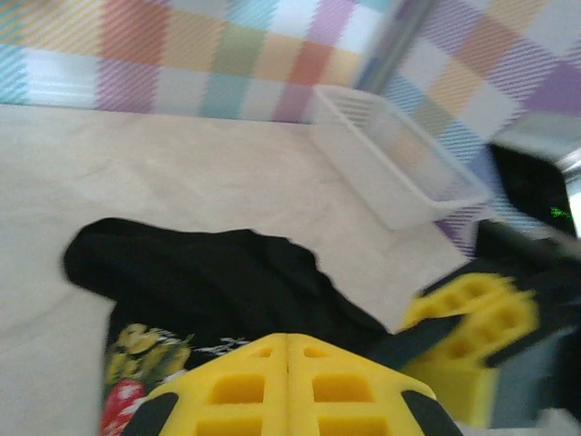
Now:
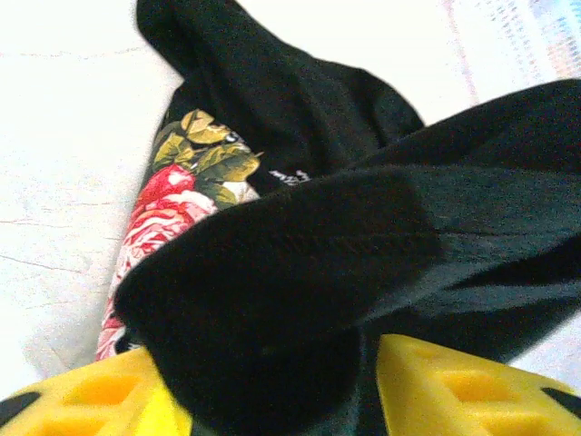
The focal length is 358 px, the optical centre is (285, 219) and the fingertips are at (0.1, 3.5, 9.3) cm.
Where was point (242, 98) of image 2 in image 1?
[160, 297]
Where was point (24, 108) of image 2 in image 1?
out of view
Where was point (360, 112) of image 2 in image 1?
[259, 262]
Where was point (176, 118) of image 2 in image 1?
[115, 339]
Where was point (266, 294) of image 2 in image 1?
out of view
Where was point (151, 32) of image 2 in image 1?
[77, 277]
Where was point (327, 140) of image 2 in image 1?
[235, 304]
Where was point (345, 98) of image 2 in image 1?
[242, 259]
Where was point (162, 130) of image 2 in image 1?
[106, 354]
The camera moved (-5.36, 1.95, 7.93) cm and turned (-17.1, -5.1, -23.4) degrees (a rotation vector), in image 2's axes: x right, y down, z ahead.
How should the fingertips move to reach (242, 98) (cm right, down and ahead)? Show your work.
Match in image 1: (160, 297)
Lens distortion: small
With the camera's turn undone = (160, 297) rotated by (17.1, 5.1, 23.4) degrees = (196, 143)
Parallax in x = 196 - 242 = -46 px
Pixels from centre = 196 - 285 = -89 px
Depth = (focal length * move right - pixels from centre * move ahead) / parallax = (358 * (-5.36) - (-89) * 7.93) / (-46) = (-1918.88 - (-705.77)) / (-46) = -1213.11 / (-46) = 26.4 cm
Right of the camera = (x - centre x) * depth / focal length = (242 - 285) * 26.4 / 358 = -3.2 cm
Down from the camera = (y - centre y) * depth / focal length = (98 - 219) * 26.4 / 358 = -8.9 cm
From the fingertips = (right, down, depth) - fingertips = (-3.2, -8.9, 26.4) - (0.1, 3.5, 9.3) = (-3.3, -12.4, 17.1) cm
Between the fingers? no
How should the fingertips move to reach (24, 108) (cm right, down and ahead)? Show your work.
Match in image 1: out of view, so can't triangulate
Depth: about 21.4 cm
Right of the camera: about -15.8 cm
Down from the camera: about -6.7 cm
From the fingertips = (right, down, depth) - fingertips = (-15.8, -6.7, 21.4) - (0.1, 3.5, 9.3) = (-15.9, -10.2, 12.1) cm
Between the fingers? no
